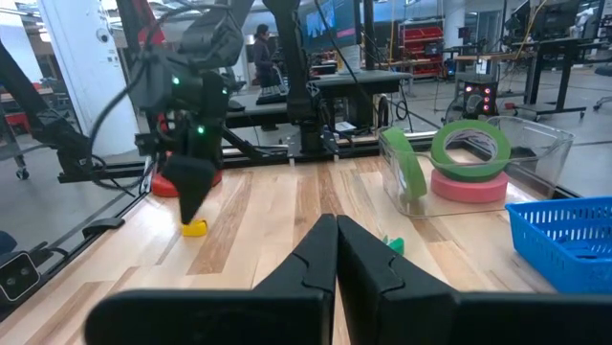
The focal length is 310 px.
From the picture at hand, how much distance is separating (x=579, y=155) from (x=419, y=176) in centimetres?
335.9

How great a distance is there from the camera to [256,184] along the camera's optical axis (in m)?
0.655

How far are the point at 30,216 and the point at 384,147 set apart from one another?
3.076 m

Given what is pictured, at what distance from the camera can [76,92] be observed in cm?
306.6

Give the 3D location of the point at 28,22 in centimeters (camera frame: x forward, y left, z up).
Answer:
(329.6, 299.3, 161.4)

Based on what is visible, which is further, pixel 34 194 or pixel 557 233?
pixel 34 194

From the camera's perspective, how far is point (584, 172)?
2.508 m

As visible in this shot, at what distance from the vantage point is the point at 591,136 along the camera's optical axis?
10.681 feet

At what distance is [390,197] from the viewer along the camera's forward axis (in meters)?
0.541

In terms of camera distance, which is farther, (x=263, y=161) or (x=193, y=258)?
(x=263, y=161)

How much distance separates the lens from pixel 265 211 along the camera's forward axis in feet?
1.761

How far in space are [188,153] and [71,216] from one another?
2.649 metres

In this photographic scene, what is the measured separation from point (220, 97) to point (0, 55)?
54.1 cm

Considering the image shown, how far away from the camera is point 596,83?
456.2 centimetres

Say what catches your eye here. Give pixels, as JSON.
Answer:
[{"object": "clear bin", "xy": [535, 144]}]

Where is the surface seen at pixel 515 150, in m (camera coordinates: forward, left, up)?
(0.526, -0.353, 0.040)

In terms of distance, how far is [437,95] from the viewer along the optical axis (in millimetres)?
4045

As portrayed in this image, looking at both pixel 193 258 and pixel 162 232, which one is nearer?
pixel 193 258
